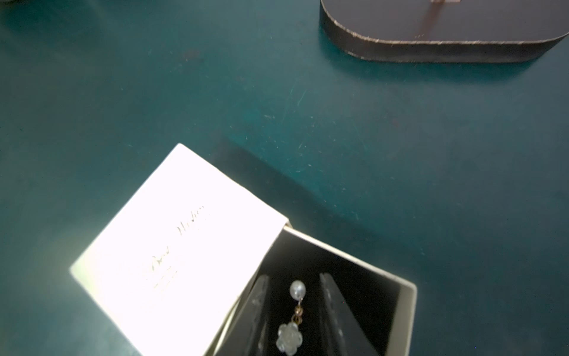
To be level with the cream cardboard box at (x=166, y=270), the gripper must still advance 6 millimetres.
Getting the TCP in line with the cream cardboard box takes 61 millimetres to the left and 4 millimetres up.
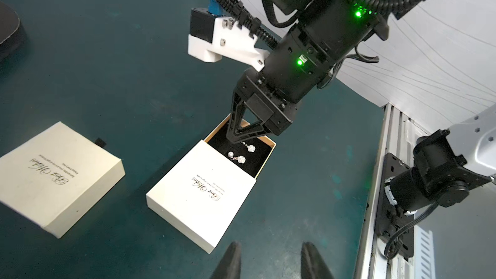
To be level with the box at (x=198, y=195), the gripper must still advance 122 millimetres.
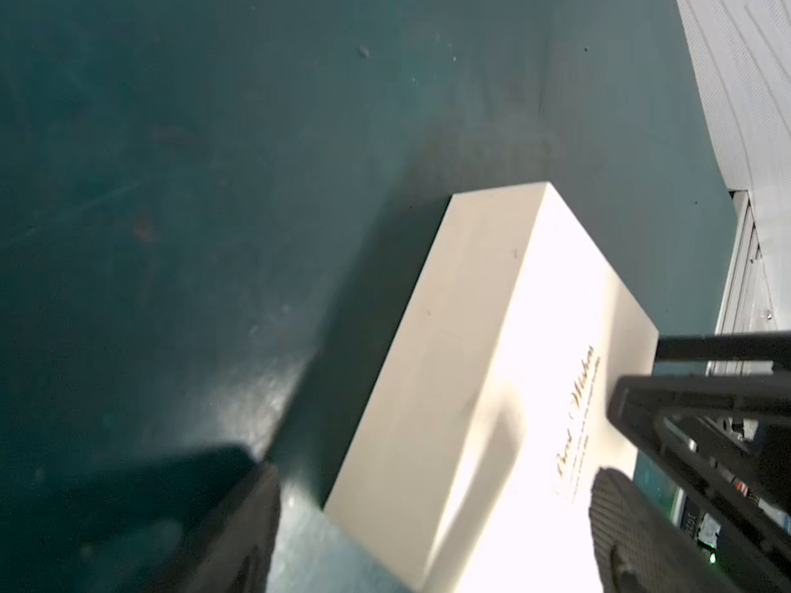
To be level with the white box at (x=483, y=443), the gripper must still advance 5 millimetres.
